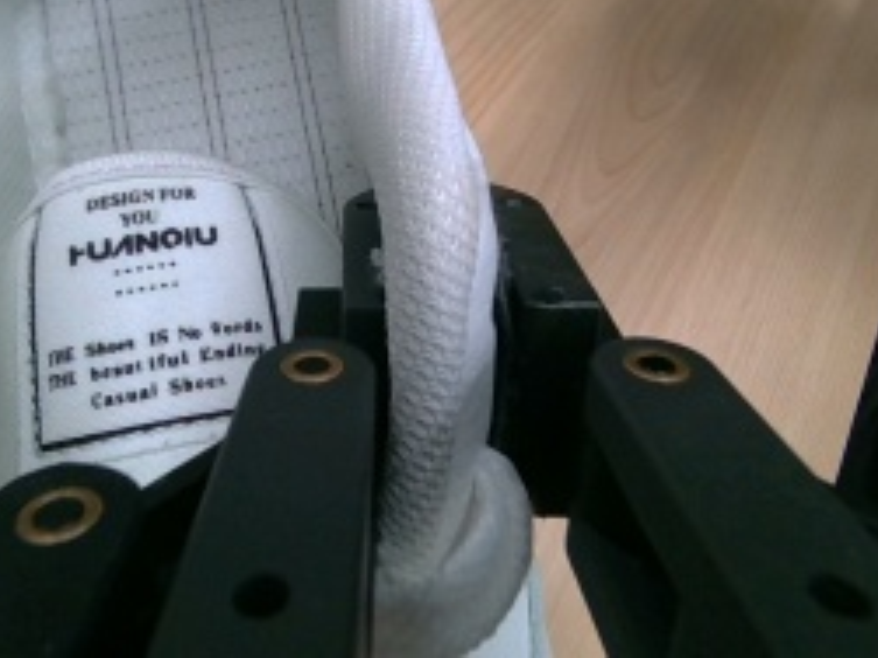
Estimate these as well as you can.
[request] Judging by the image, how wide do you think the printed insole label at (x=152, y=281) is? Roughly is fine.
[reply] 0.04 metres
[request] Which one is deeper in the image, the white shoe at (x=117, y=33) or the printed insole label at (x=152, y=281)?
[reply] the white shoe
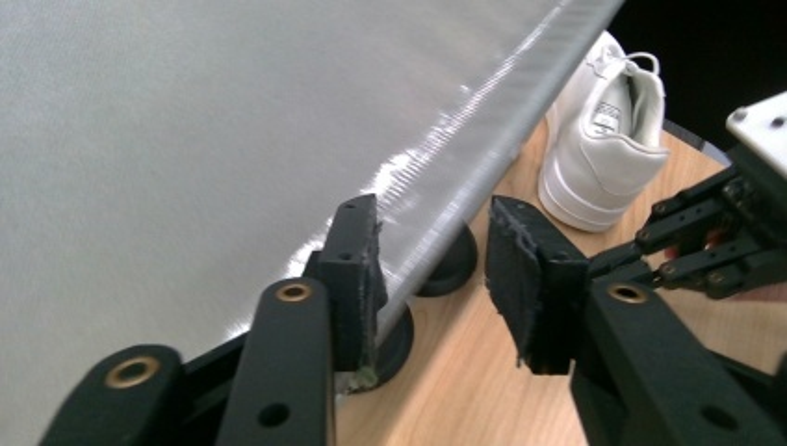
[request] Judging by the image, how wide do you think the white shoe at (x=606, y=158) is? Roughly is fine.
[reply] 0.09 metres
